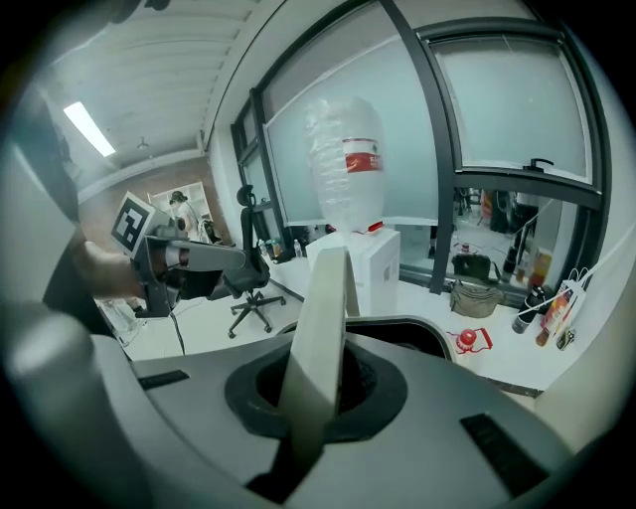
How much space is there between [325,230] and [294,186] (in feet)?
1.980

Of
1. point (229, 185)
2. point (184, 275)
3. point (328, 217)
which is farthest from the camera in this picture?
point (229, 185)

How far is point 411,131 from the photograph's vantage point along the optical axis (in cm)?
61.6

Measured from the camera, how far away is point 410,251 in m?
0.987

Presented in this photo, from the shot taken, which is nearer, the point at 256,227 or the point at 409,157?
the point at 409,157

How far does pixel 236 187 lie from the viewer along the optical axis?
7.417ft

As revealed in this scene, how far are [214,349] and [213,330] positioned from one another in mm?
282

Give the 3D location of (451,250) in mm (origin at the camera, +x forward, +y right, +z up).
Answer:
(810, 874, 57)

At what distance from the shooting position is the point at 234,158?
2113 mm

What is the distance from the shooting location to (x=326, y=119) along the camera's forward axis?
1.126ft

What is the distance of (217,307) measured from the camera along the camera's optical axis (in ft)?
5.562

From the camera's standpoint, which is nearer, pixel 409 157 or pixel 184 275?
pixel 184 275

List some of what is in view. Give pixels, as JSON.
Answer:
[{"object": "white rim strip", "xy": [323, 319]}]

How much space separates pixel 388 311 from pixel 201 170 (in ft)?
12.933

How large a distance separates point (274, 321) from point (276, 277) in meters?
0.657

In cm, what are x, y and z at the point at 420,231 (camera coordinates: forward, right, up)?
(87.6, 66.4, 18.2)

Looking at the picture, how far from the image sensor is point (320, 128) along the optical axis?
0.365 metres

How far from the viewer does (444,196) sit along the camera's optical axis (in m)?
0.599
